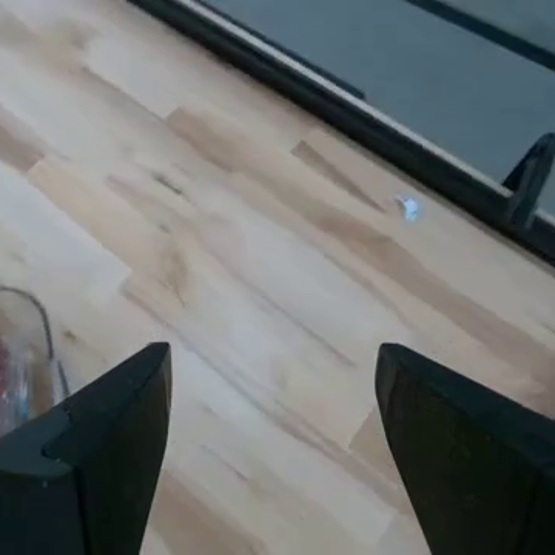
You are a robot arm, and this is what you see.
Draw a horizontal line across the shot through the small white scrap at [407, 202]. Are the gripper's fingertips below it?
Yes.
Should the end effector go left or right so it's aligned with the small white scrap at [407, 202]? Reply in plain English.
Measured against the claw, the small white scrap at [407, 202] lies right.
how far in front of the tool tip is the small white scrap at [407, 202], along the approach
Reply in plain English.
Along the tool axis, the small white scrap at [407, 202] sits beyond the tool tip by 13 in.
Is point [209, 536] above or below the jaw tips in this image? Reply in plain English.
Point [209, 536] appears below the jaw tips in the image.
